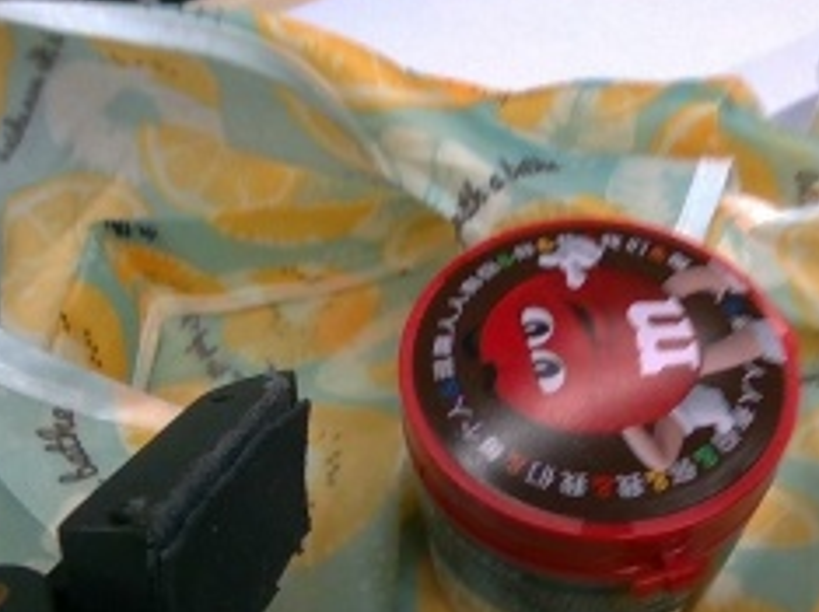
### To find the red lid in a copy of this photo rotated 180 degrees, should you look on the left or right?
Left.

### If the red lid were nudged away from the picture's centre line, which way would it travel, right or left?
Right.

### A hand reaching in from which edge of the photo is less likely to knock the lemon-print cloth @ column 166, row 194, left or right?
Right.

